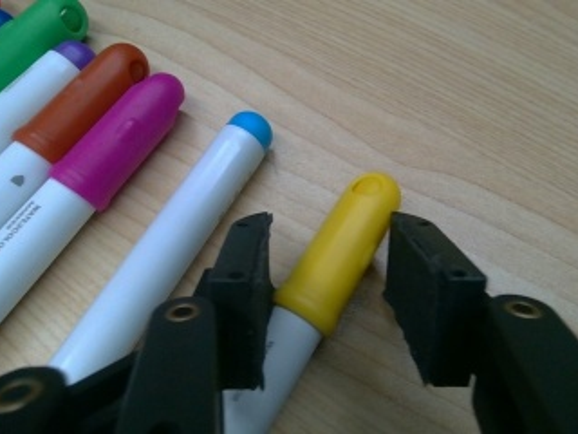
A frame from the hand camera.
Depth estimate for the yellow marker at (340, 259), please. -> 10.3 cm.
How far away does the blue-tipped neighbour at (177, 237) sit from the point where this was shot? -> It's about 10.4 cm away.
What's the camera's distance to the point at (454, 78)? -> Close to 14.2 cm.
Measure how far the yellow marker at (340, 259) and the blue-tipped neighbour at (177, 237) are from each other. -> Just about 4.3 cm.
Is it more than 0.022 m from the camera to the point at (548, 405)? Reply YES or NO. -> YES.
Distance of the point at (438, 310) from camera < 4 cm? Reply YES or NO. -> NO.
